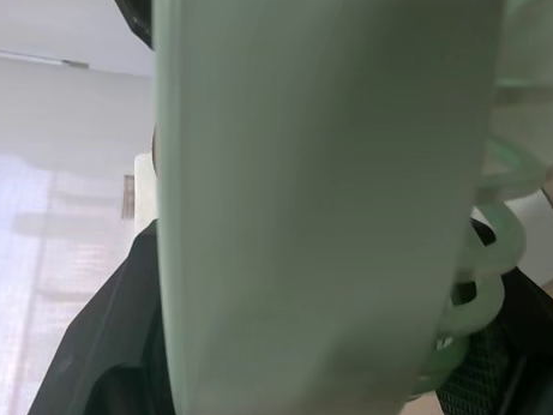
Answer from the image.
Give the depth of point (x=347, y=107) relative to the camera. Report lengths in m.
0.057 meters or so.
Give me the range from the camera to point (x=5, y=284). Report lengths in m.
It's 0.884 meters away.
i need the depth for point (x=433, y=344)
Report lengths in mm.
Its depth is about 62 millimeters.
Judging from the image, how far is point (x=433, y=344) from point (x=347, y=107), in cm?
Around 3.3 centimeters.
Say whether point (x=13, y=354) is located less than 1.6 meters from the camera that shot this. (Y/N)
Y
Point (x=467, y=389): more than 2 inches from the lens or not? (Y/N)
Y
